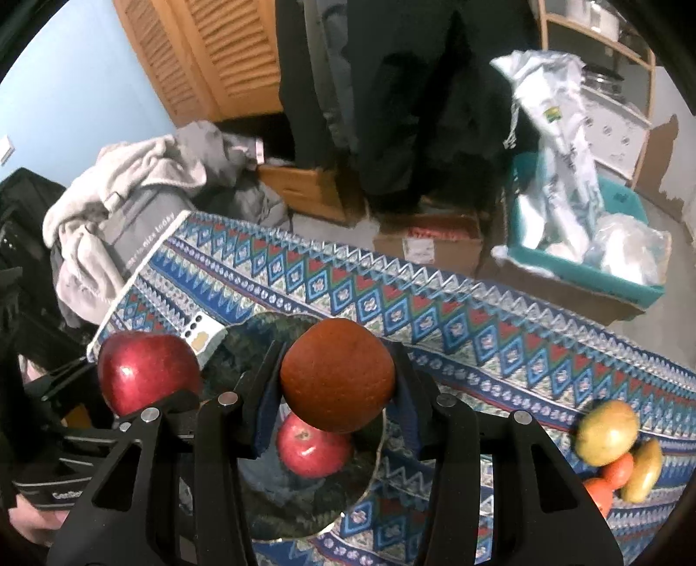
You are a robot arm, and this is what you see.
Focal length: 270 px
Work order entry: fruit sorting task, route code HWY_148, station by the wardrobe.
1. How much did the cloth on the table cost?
Can't tell from the photo.
2. Between the spot at 345,221 and the patterned tablecloth located at 435,305, how far is it (cm)?
61.0 cm.
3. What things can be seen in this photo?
A black gripper holding a round orange-brown object, apples, a dark plate, other fruit on a patterned cloth, piled clothes, cardboard boxes and a teal bin are in view.
4. What's the z-distance of the patterned tablecloth located at 435,305 from the camera (cm)?
27.9 cm.
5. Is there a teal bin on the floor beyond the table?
Yes, there is.
6. From where this photo was taken, how far away is the spot at 526,383 (cm)?
21.0 cm.
7. Which sits in front relative to the camera, the spot at 399,136 or the spot at 496,76?
The spot at 496,76.
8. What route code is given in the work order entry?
HWY_148
